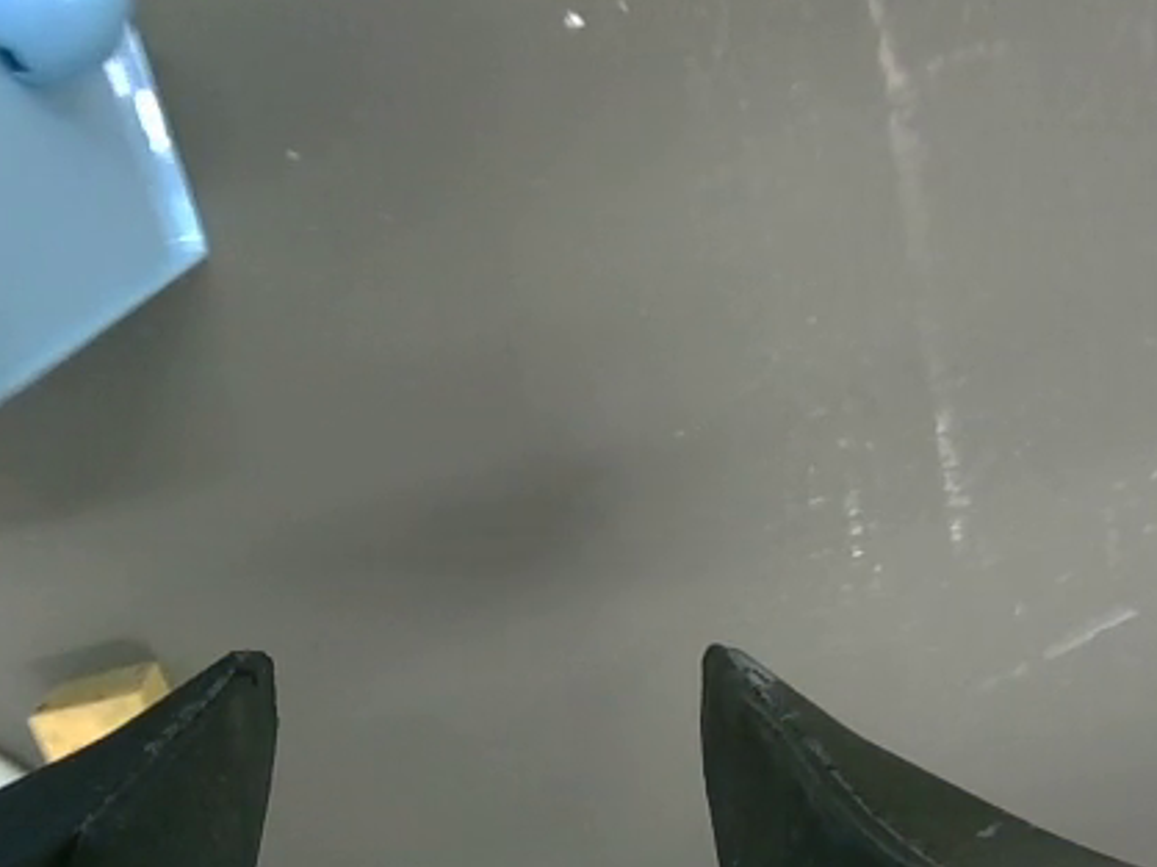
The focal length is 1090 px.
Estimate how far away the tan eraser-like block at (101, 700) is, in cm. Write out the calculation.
True span ≈ 2.5 cm
Edge pixels: (33, 735), (162, 671)
Span in pixels = √((162 - 33)² + (735 - 671)²) = 144 px
Distance = focal length × true span / span in pixels = 1090 × 2.5 / 144 = 18.9 cm
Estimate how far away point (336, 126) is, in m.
0.16
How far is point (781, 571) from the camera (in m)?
0.18
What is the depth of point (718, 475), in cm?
17.6
